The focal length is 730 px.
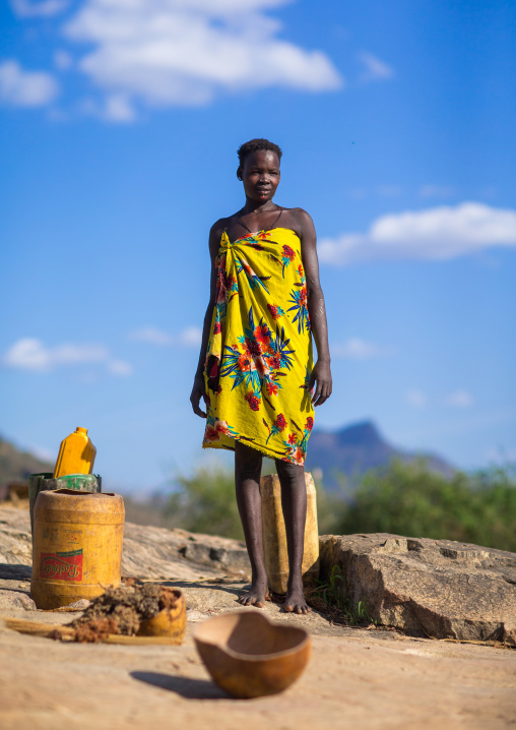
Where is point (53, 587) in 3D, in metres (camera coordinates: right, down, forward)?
(-1.06, 1.15, 3.79)

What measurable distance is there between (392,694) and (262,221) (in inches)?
110

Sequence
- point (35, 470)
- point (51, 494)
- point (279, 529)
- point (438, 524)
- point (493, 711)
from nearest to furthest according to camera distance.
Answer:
1. point (493, 711)
2. point (51, 494)
3. point (279, 529)
4. point (438, 524)
5. point (35, 470)

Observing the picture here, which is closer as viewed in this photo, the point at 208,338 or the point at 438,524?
the point at 208,338

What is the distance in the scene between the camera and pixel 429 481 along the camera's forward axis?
17.4m

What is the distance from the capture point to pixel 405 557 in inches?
183

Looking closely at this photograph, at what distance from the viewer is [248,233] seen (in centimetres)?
435

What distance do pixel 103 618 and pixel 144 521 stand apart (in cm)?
1204

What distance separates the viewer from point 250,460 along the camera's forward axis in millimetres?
4184

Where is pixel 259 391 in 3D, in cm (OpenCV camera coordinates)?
(1, 15, 414)

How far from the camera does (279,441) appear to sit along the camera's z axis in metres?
4.10

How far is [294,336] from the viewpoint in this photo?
421cm

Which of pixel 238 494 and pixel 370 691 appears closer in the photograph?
pixel 370 691

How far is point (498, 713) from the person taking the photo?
229 centimetres

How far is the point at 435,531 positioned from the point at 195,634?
14.9 meters

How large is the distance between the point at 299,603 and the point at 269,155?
2.58 metres

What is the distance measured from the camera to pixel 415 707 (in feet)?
7.38

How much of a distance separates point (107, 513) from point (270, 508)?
3.94ft

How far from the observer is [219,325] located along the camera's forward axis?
14.0 ft

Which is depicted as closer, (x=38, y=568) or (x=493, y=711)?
(x=493, y=711)

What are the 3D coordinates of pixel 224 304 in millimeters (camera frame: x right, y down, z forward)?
(-194, -355, 4312)

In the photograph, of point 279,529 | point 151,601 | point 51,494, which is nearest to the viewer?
point 151,601

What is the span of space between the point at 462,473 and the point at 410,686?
1563 centimetres
